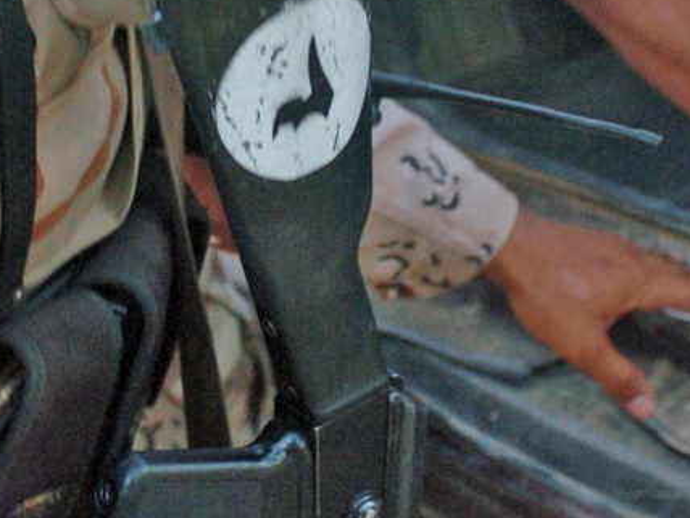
[request] In the actual world, the black pouch at (31, 438) is how far from the antenna rod at (508, 107)? Give it in metres. Number only.
[reply] 0.27
[request] Could you estimate how far the black pouch is from the camera? Give it in metres. Number only.
[reply] 1.29
